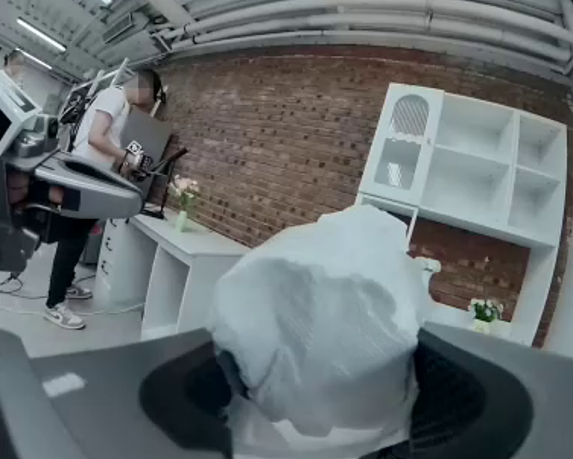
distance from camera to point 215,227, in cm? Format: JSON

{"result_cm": 183.0}

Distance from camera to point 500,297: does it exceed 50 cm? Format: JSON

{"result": true}

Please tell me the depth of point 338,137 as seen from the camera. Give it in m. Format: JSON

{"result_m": 1.427}

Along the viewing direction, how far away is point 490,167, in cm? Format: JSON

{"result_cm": 80.3}

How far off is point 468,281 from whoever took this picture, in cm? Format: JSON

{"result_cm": 100.4}

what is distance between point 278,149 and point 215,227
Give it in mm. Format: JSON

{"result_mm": 779}

